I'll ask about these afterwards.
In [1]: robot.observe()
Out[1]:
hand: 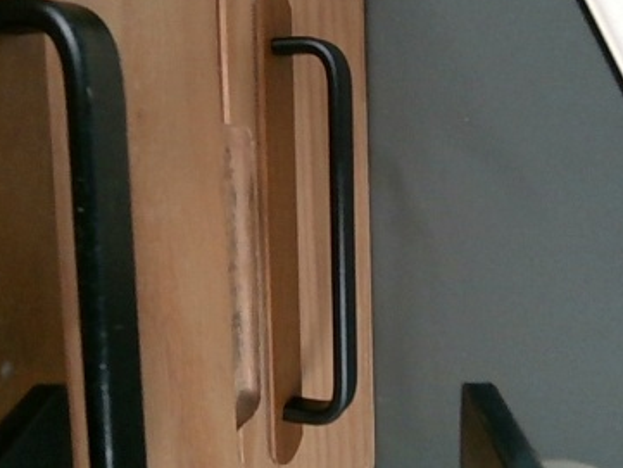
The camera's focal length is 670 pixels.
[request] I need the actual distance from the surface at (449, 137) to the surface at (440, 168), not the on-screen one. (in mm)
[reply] About 19 millimetres
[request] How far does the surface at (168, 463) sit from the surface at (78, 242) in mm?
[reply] About 110 millimetres
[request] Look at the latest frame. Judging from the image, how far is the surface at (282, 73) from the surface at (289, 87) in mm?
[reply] About 8 millimetres
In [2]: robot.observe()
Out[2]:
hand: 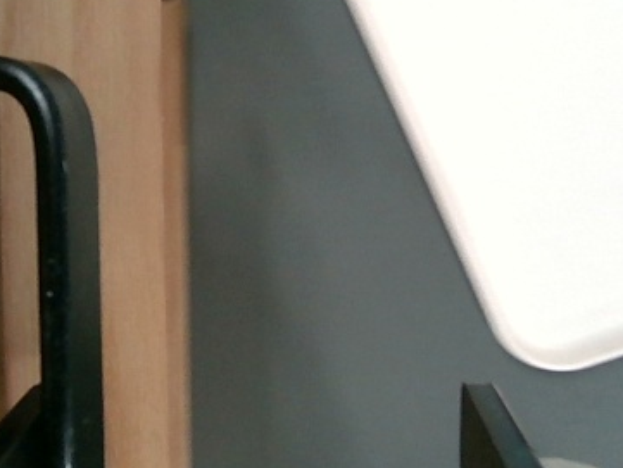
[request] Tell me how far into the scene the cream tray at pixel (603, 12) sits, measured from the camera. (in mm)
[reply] About 341 millimetres
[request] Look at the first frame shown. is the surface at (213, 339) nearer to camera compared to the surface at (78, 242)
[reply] No
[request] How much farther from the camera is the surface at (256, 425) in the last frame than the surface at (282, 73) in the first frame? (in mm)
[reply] 153 millimetres
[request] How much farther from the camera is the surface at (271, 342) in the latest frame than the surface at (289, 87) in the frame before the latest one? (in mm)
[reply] 135 millimetres
